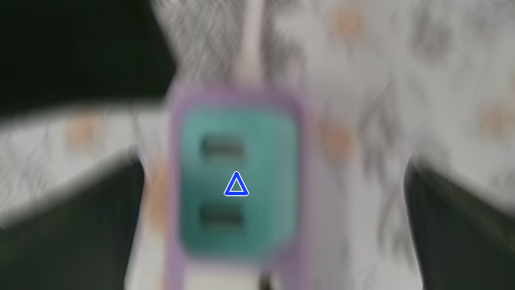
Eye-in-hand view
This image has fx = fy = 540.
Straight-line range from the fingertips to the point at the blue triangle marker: 12 mm.
